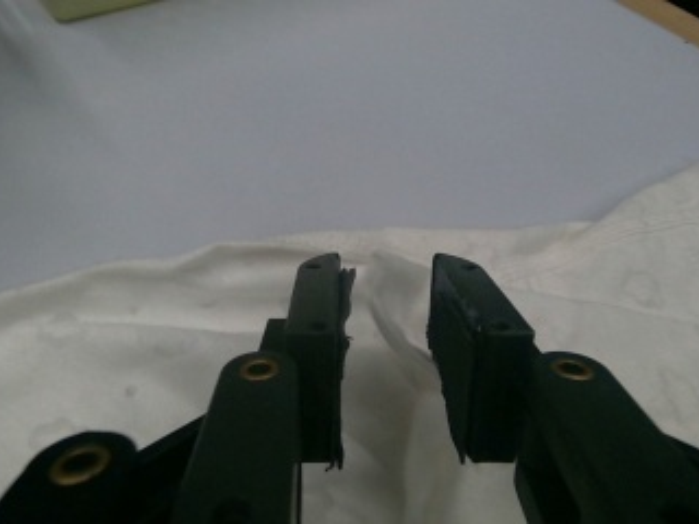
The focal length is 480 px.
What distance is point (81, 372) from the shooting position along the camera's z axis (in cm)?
13.1

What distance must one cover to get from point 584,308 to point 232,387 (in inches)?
5.17

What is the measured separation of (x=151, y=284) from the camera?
0.480ft

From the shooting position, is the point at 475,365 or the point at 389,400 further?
the point at 389,400

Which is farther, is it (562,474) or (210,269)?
(210,269)

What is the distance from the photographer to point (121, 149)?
0.622 feet

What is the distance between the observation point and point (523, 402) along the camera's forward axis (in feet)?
0.24

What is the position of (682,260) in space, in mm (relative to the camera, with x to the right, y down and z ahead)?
(122, 0, 174)

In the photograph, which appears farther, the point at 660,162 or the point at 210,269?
the point at 660,162

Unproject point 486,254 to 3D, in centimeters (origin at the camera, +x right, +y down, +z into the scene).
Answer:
(4.7, -0.3, 16.3)

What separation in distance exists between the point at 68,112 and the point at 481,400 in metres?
0.20

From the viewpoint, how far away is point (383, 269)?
14.8 cm

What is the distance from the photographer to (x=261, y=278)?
148 mm

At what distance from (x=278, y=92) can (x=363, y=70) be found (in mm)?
48

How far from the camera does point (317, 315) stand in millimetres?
80

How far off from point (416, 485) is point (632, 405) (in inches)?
2.92

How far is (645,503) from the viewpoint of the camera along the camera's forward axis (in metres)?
0.05

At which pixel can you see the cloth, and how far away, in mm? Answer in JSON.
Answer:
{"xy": [652, 287], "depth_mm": 165}
